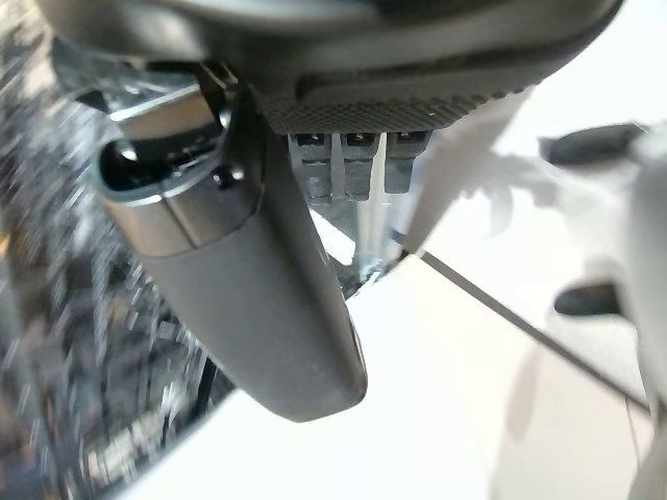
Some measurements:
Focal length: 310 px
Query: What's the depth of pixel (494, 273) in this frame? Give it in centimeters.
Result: around 70.0 centimeters
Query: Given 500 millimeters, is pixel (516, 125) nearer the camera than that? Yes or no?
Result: no
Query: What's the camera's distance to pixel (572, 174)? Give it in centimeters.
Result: around 59.1 centimeters
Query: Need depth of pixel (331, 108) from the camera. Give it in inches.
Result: around 2.5 inches
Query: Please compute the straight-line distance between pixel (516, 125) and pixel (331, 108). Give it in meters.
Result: around 0.702 meters
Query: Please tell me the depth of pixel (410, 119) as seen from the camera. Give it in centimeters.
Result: around 6.9 centimeters
